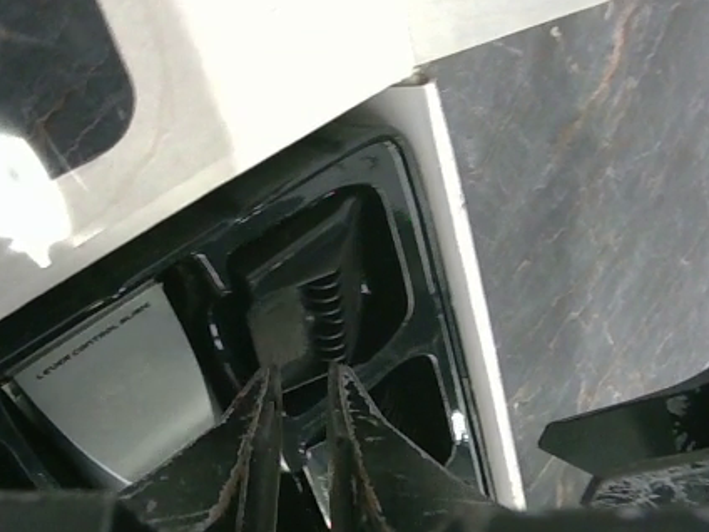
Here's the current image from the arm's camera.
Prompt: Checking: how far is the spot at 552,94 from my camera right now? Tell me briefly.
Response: The depth is 31.7 cm.

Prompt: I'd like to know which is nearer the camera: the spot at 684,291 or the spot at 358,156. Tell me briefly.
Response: It's the spot at 358,156.

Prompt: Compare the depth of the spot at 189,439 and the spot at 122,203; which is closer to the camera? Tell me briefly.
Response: The spot at 122,203 sits closer.

